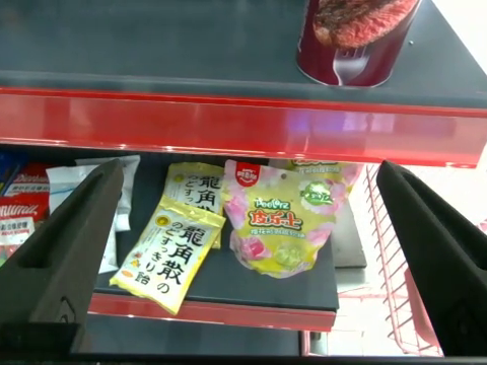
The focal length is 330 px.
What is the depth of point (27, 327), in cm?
6.1
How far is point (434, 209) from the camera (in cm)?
9.7
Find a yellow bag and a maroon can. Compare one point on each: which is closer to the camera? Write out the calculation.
Yellow bag: at (161, 263), depth ≈ 56.2 cm
Maroon can: at (353, 33), depth ≈ 19.2 cm
Depths: 19.2 < 56.2
Closer to the camera: maroon can
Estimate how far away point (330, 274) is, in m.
0.583
